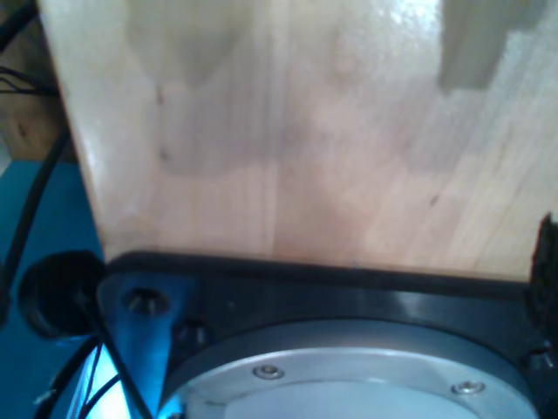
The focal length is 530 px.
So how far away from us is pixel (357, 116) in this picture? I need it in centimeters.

10.1 centimeters

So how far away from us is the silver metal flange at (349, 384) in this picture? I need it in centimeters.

13.9 centimeters

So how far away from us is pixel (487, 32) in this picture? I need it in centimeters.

8.8 centimeters

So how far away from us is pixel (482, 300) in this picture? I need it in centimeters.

12.9 centimeters

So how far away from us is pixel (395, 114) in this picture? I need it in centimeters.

10.0 centimeters

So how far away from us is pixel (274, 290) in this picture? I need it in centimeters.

13.0 centimeters

